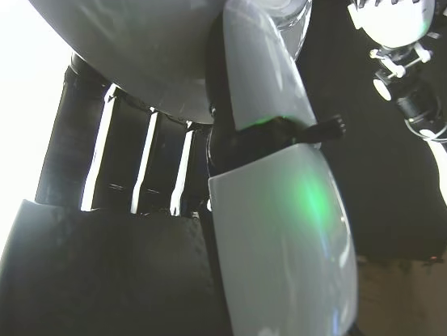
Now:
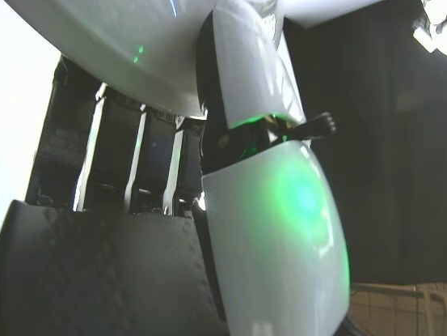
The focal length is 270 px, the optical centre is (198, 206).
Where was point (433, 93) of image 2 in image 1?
[351, 82]
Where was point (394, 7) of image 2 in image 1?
out of view
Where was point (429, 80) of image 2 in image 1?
[352, 69]
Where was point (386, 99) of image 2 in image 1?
[314, 76]
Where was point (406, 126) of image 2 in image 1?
[322, 106]
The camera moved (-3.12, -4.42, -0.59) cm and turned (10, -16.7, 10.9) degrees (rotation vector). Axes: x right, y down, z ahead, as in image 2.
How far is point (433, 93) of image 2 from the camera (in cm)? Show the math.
Same point in image 1: (351, 82)
Lens distortion: too large to triangulate
Depth ≈ 83.8 cm
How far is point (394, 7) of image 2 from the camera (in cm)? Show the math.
Same point in image 1: out of view, so can't triangulate
Depth ≈ 80.9 cm
